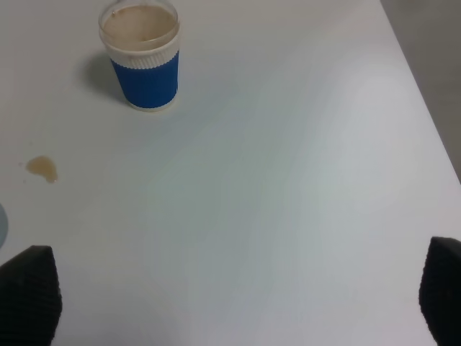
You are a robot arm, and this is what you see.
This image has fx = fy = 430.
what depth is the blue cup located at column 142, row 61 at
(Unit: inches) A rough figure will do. 16
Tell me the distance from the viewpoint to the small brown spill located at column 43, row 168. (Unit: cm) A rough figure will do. 41
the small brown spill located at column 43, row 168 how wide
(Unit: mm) 19
